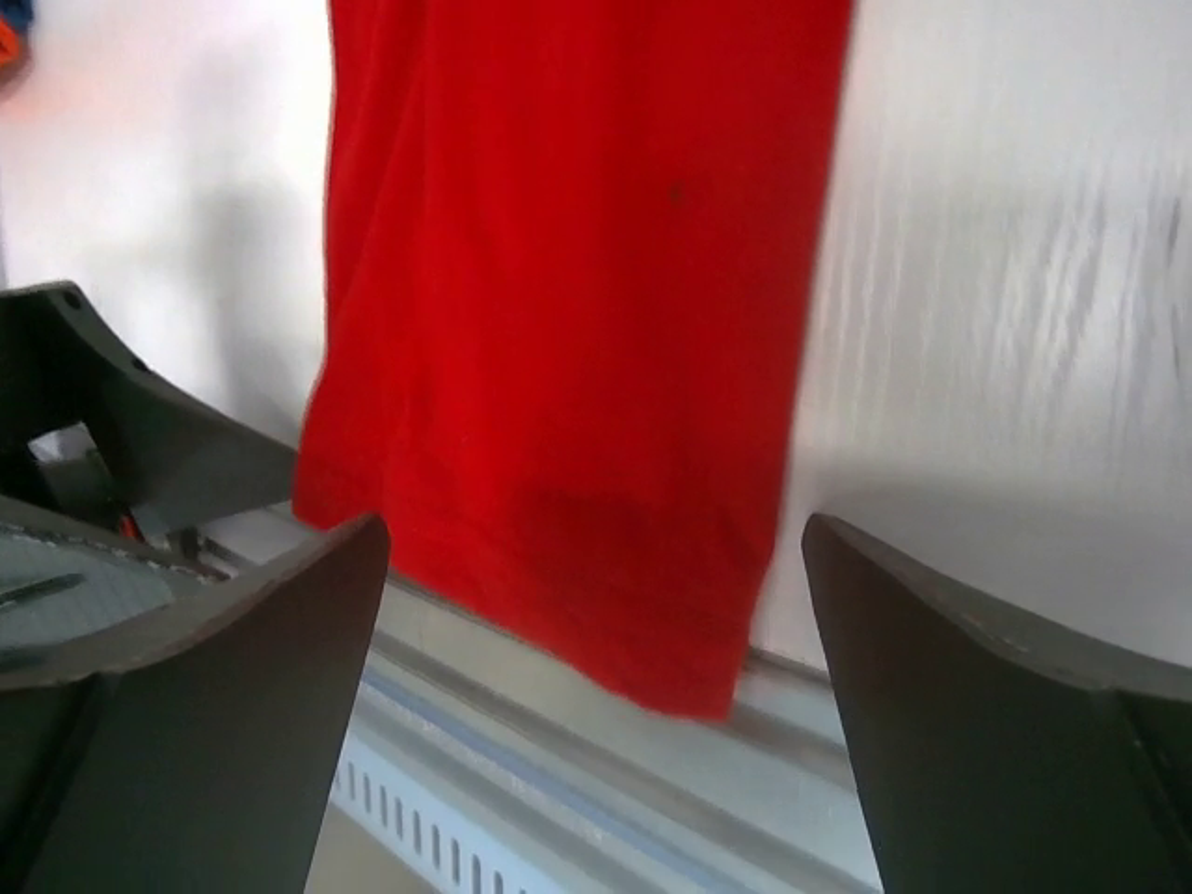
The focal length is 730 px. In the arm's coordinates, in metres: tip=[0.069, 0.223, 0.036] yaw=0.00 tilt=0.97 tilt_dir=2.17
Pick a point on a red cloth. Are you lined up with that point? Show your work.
Red cloth: at (578, 187)
Where the gripper would land if lowered vertically: (660, 521)
Gap right in the picture ~ -0.025 m
Gap up in the picture ~ 0.078 m
Picture right, in the arm's axes = (cos(yaw), sin(yaw)) = (cos(0.00), sin(0.00)) = (1.000, 0.000)
Picture up, in the arm's axes = (-sin(yaw), cos(yaw)) = (0.000, 1.000)
Move = gap right * picture right + gap up * picture up = -0.025 * (1.000, 0.000) + 0.078 * (0.000, 1.000) = (-0.025, 0.078) m
Target = tip + move = (0.069, 0.223) + (-0.025, 0.078) = (0.044, 0.301) m
Length of the move = sqrt((-0.025)**2 + 0.078**2) = 0.082 m
Lined up (within 0.02 m)? 0.082 >= 0.02, so no
